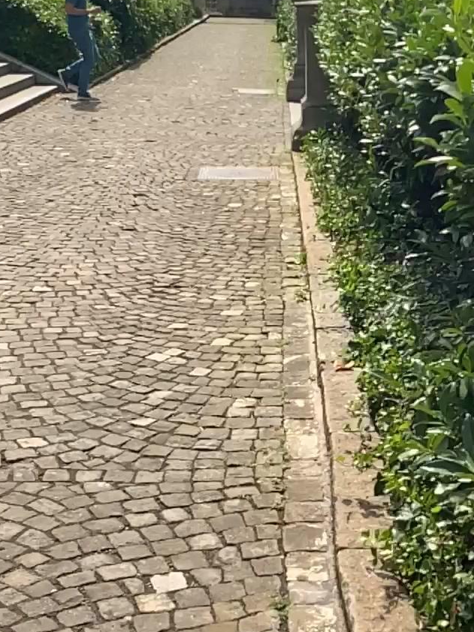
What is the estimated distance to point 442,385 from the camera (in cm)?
266

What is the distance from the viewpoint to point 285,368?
4.72 m

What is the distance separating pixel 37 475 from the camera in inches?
151

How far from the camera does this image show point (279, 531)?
3410 mm

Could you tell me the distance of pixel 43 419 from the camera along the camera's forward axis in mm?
4279
